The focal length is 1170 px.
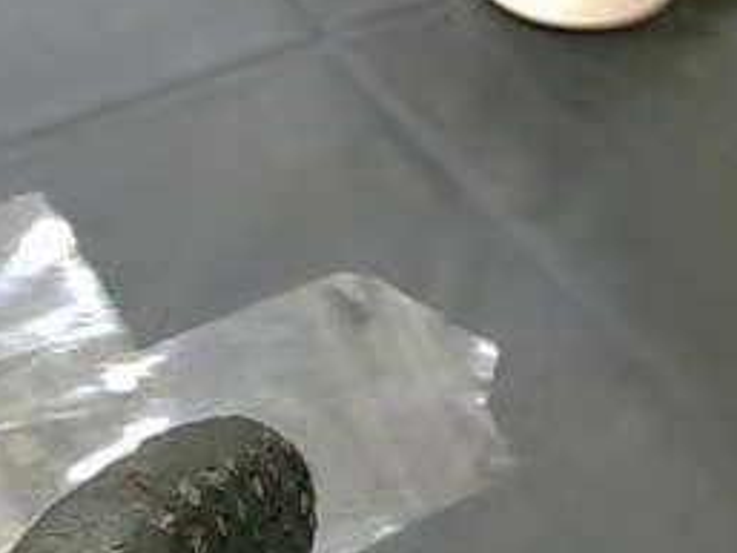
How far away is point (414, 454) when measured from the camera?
0.193 m

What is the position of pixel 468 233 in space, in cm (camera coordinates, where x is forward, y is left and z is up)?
(22.7, -2.0, 0.8)

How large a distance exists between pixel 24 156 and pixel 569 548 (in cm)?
13.3

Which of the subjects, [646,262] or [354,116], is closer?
[646,262]

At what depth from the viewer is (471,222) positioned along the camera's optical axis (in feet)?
0.752

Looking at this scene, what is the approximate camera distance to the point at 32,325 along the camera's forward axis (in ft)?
0.707

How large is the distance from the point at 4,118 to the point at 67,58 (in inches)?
0.85

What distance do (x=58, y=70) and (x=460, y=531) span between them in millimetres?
138

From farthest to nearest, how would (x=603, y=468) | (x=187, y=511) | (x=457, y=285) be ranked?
(x=457, y=285), (x=603, y=468), (x=187, y=511)

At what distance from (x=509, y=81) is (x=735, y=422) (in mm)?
98

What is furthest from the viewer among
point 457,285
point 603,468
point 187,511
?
point 457,285

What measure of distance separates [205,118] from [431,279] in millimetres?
64

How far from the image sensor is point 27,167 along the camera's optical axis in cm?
24.3

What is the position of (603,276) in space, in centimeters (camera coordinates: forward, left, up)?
(21.8, -4.5, 0.0)

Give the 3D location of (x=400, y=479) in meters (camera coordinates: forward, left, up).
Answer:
(0.190, -0.006, -0.033)

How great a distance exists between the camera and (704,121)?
9.78 inches

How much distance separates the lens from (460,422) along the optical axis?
0.646 ft

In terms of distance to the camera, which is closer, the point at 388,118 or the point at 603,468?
the point at 603,468

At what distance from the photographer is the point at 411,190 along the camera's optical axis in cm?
23.6

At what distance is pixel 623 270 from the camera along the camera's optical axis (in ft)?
0.718

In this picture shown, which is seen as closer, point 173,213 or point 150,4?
point 173,213

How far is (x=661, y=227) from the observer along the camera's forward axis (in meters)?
0.227

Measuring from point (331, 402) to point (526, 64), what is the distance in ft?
0.330
